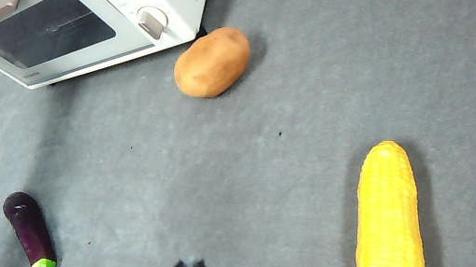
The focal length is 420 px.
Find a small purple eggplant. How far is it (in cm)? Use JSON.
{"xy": [30, 238], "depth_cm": 56.2}
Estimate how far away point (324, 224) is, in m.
0.372
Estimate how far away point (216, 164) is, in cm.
46.7
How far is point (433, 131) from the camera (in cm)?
34.9
